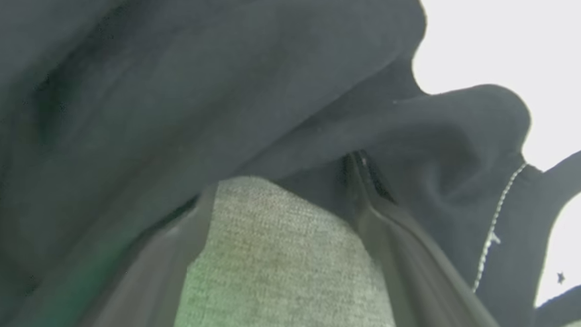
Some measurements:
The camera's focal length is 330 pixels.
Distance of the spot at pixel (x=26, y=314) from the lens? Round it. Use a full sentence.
Seen from the camera, the spot at pixel (x=26, y=314) lies at a depth of 8 cm.
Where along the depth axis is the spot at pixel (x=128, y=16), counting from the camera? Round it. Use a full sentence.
The spot at pixel (x=128, y=16) has a depth from the camera of 8 cm.
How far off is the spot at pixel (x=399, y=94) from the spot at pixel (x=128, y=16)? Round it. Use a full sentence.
The estimated distance from the spot at pixel (x=399, y=94) to the spot at pixel (x=128, y=16) is 8 cm.
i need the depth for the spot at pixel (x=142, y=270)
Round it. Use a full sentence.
Along the camera's viewing axis, the spot at pixel (x=142, y=270) is 6 cm out.
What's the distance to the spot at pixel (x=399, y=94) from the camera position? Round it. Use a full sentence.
From where the picture was taken, the spot at pixel (x=399, y=94) is about 10 cm away.
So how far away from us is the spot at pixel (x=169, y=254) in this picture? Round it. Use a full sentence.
Along the camera's viewing axis, the spot at pixel (x=169, y=254) is 7 cm out.
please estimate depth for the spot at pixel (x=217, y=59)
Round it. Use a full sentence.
Looking through the camera, the spot at pixel (x=217, y=59) is about 8 cm away.
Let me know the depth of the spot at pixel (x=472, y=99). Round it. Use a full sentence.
Along the camera's viewing axis, the spot at pixel (x=472, y=99) is 10 cm out.
